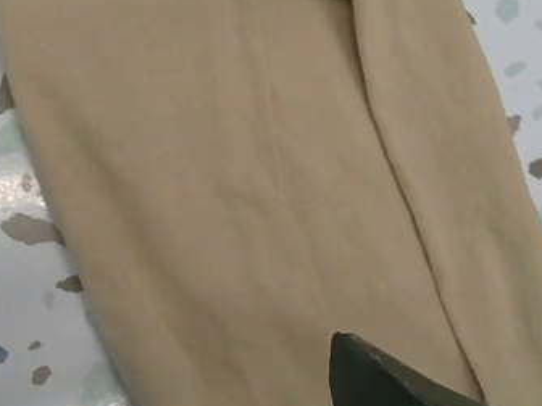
Prompt: Which way should the end effector shift to line up with the tan cloth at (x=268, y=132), left or right?
Response: right

Prompt: In the direction the gripper is pointing, how far off is the tan cloth?
Response: about 151mm

